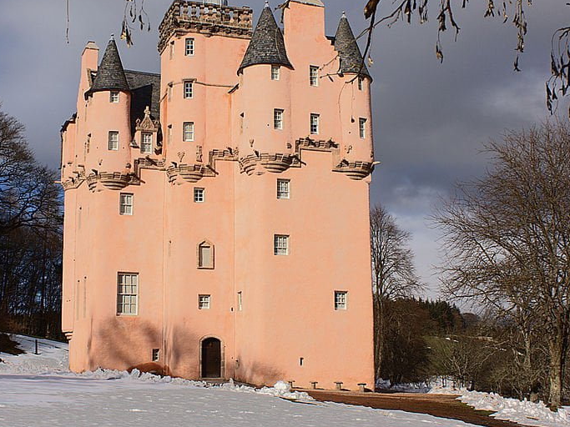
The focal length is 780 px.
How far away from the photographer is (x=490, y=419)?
75.3 ft

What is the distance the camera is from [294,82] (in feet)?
114

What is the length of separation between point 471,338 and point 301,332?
22.2ft

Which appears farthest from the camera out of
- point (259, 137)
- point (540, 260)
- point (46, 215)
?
point (46, 215)

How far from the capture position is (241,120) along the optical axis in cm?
3473

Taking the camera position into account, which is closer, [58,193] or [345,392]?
[345,392]

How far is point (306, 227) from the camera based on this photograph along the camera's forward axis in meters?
33.3

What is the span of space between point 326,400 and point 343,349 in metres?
7.13

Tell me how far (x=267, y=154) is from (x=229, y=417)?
54.2 ft

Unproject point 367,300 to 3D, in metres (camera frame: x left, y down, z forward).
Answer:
(-3.52, 3.72, 33.50)

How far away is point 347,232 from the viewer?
111 feet

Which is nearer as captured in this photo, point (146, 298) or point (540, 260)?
point (540, 260)

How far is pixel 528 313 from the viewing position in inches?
1108

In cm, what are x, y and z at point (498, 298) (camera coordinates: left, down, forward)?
(-778, 312, 2873)

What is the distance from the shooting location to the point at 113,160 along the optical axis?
35.1 m

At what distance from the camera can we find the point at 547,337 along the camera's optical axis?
28.3m

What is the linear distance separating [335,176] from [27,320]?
135 feet

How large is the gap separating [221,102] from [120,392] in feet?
56.7

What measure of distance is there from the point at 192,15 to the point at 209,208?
9074 mm

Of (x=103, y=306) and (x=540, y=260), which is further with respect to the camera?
(x=103, y=306)

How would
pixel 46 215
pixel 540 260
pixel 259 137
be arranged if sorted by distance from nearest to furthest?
pixel 540 260
pixel 259 137
pixel 46 215

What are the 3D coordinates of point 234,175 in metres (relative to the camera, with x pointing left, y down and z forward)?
(2.32, -1.73, 35.40)

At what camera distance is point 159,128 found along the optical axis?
121 ft
